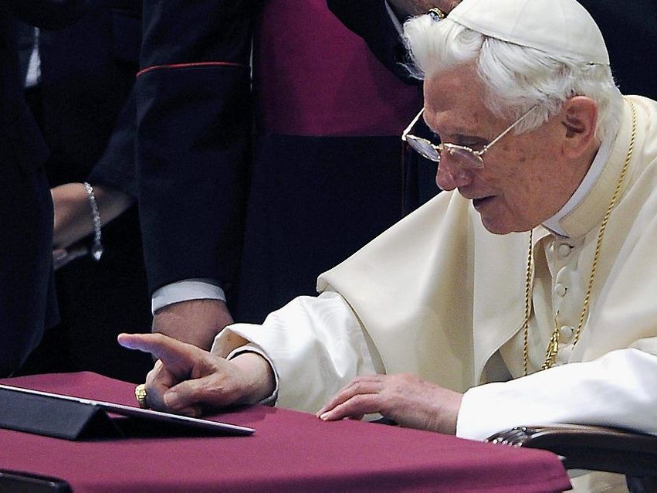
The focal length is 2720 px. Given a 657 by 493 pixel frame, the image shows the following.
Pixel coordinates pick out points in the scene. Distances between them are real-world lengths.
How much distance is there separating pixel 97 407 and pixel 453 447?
0.53 meters

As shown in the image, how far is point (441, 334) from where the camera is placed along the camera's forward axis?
253 inches

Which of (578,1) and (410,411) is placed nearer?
(410,411)

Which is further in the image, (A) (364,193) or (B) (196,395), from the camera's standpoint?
(A) (364,193)

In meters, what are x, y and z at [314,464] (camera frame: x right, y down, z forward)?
(-0.02, 0.29, 3.65)

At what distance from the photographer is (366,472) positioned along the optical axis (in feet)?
11.7

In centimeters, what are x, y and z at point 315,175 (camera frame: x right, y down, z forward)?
(-4, -21, 792)

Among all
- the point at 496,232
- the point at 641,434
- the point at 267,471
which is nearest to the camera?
the point at 267,471

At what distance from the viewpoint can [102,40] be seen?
8896 mm

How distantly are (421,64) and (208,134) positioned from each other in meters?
2.18

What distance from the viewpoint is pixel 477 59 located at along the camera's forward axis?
5607 millimetres

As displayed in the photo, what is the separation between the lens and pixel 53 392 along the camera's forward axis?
4867 millimetres

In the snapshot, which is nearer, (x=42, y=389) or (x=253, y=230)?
(x=42, y=389)

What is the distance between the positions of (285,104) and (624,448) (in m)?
3.51

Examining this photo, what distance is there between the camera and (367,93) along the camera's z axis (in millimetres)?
7730

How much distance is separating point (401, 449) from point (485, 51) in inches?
69.8

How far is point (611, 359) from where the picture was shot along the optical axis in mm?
5082

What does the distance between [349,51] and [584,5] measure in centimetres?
87

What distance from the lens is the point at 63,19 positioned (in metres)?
6.96

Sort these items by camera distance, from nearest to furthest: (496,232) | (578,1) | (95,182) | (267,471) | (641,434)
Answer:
(267,471)
(641,434)
(496,232)
(578,1)
(95,182)

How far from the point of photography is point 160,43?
26.4 feet

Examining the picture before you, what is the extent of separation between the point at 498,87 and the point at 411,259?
1.19 metres

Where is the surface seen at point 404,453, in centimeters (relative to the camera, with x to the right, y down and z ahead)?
(11, 30, 390)
